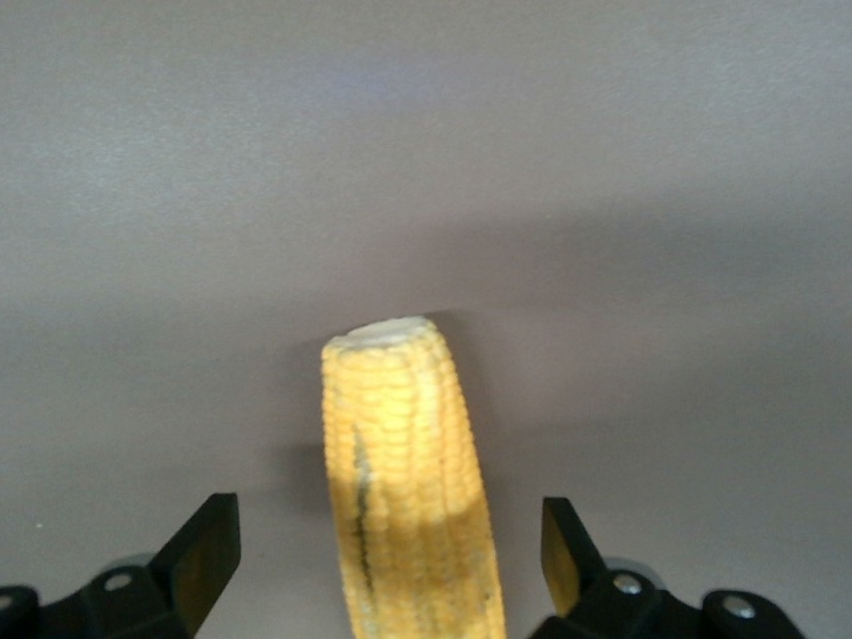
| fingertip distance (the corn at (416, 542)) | 27mm |
